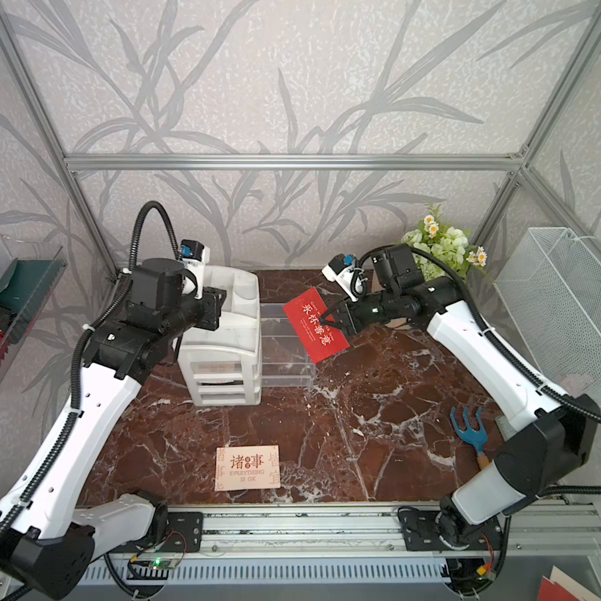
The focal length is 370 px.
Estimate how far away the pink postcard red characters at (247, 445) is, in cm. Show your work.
Actual size ≈ 14.5 cm
Endpoints: (216, 446), (278, 444)
Size in the image = √((278 − 216)² + (446 − 444)²) = 62 px
Depth = focal length × actual size / size in the image = 370 × 14.5 / 62 = 86.5 cm
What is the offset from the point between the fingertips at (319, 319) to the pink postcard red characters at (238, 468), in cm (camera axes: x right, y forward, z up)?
-17.6, 6.3, -33.9
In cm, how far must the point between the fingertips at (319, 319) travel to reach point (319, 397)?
27.4
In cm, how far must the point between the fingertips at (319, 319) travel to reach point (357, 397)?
29.5
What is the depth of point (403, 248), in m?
0.62
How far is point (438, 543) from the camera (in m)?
0.73
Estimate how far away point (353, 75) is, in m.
0.83
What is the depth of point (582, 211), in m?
0.81
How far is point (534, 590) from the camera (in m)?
0.69
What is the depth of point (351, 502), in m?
0.80
